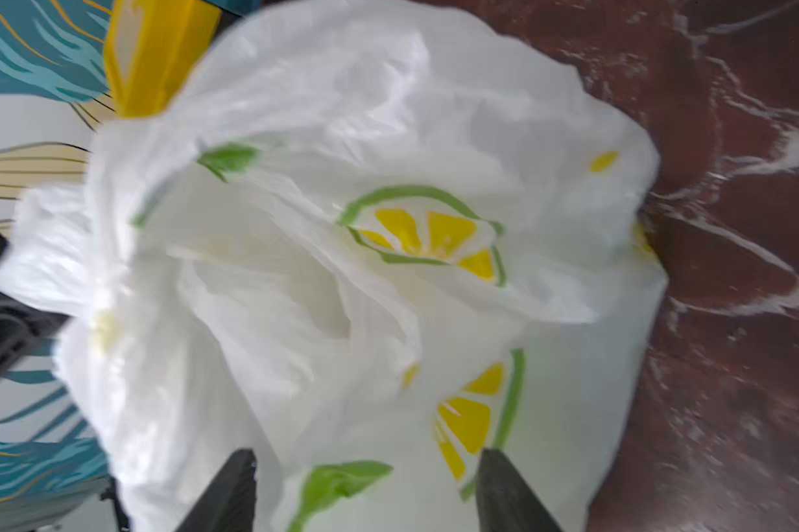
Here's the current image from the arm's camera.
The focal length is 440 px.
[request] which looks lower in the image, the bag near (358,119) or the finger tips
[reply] the finger tips
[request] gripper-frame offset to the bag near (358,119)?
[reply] 2 millimeters to the left, 60 millimeters up, 49 millimeters forward
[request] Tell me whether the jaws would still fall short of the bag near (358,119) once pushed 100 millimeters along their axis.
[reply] nope
